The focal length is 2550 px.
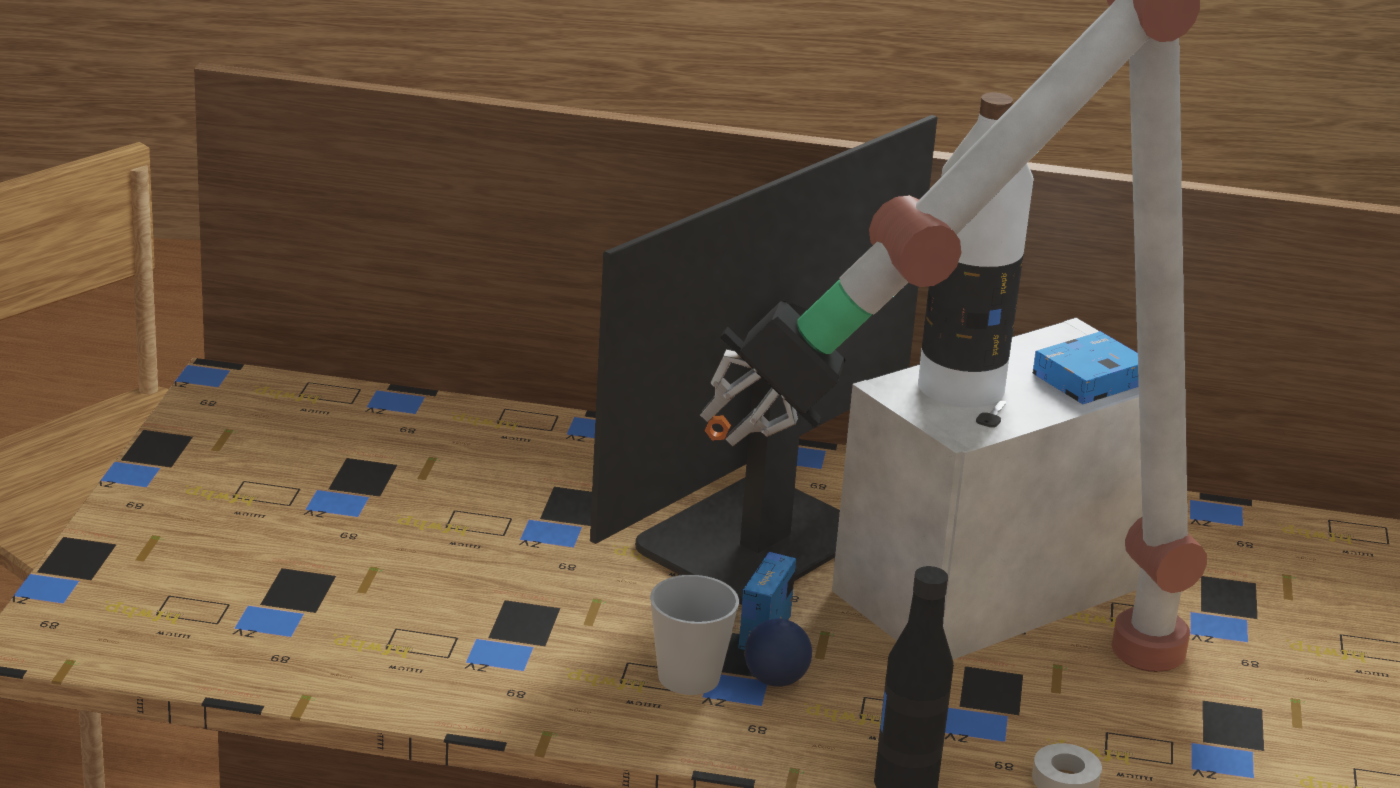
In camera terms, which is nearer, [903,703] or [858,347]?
[903,703]

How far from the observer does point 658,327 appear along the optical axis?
8.121 feet

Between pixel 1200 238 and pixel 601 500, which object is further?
pixel 1200 238

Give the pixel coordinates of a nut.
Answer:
(716, 435)

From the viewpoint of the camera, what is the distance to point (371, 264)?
9.927ft

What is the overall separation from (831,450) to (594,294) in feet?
1.099

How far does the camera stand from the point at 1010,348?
8.313ft

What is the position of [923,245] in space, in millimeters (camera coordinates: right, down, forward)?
(189, -126, 2156)

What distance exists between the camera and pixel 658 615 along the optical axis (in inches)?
96.73

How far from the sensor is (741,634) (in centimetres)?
256.1

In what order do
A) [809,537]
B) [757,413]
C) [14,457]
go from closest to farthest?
1. [757,413]
2. [809,537]
3. [14,457]

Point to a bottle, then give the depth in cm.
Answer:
(917, 691), 230.5 cm

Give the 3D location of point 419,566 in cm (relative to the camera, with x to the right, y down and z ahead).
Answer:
(-29.4, 18.1, 266.9)

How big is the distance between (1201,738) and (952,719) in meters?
0.243

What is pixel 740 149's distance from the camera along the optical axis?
2.879 metres

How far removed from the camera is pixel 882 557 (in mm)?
2587

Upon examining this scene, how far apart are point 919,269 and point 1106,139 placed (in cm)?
319.8

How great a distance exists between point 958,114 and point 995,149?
10.119ft

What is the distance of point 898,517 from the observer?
100.32 inches
